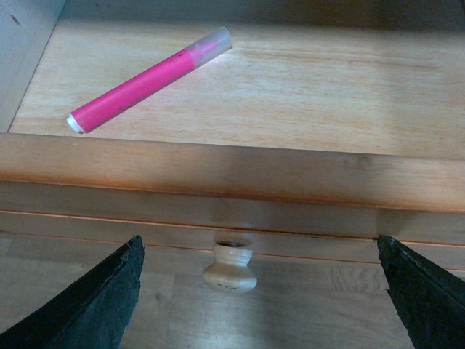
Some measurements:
Estimate the camera's range to the pink marker seen at (120, 98). (Unit: cm) Number only.
19.1
Is the gripper's aim off the pink marker seen at (120, 98) by no more than 4.5 cm? Yes or no?
No
